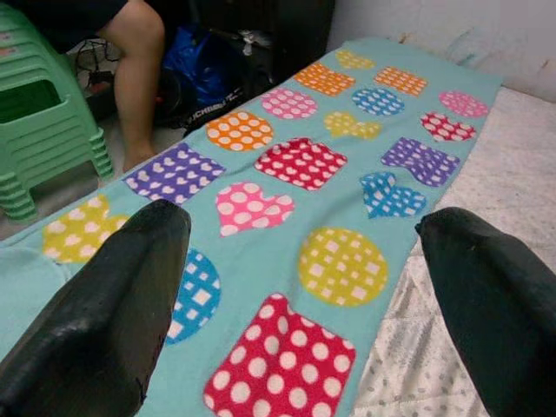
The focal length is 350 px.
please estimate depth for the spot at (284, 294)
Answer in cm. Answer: 45.7 centimetres from the camera.
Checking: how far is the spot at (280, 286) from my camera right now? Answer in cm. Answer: Roughly 46.6 centimetres from the viewpoint.
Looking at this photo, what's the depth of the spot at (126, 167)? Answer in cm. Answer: The camera is 112.3 centimetres from the spot at (126, 167).
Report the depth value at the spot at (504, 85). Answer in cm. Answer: I'd say 108.1 centimetres.
